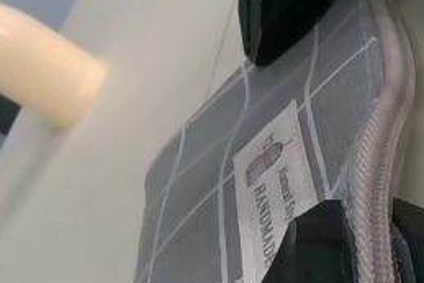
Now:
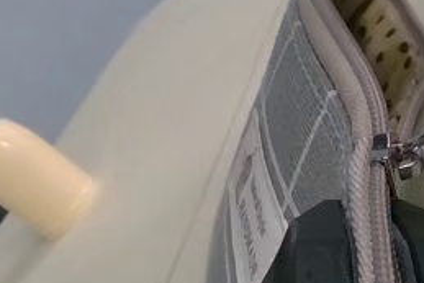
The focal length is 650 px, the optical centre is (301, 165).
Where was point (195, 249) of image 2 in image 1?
hidden
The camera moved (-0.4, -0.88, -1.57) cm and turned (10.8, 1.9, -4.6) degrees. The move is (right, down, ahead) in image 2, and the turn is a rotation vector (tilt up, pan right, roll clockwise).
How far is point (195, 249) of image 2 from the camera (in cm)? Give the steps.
Same point in image 1: hidden, so can't triangulate
Estimated depth ≈ 31.2 cm
